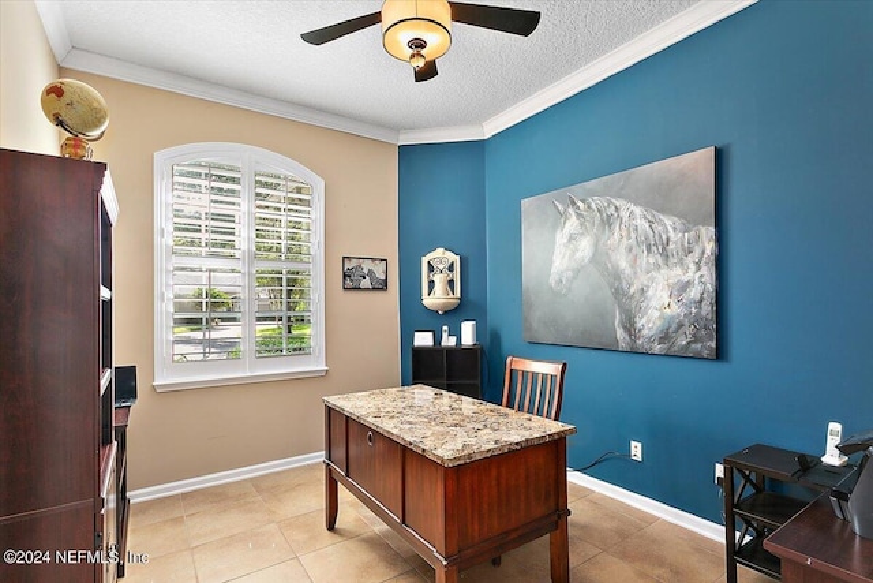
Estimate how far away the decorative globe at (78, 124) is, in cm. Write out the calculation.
Edges: (74, 79), (74, 159)
Real size ≈ 26.6 cm
Size in the image = 159 - 79 = 80 px
Focal length ≈ 440 px
Depth = focal length · real size / size in the image = 440 · 26.6 / 80 = 146.3 cm
